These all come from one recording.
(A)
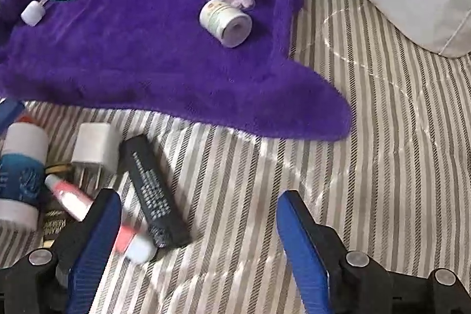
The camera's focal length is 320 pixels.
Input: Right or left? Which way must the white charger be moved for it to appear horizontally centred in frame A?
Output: Right.
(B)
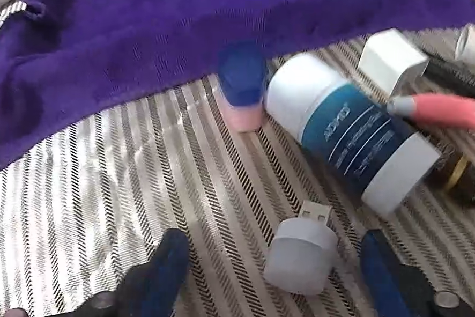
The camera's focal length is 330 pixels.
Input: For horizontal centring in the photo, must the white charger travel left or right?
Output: Left.
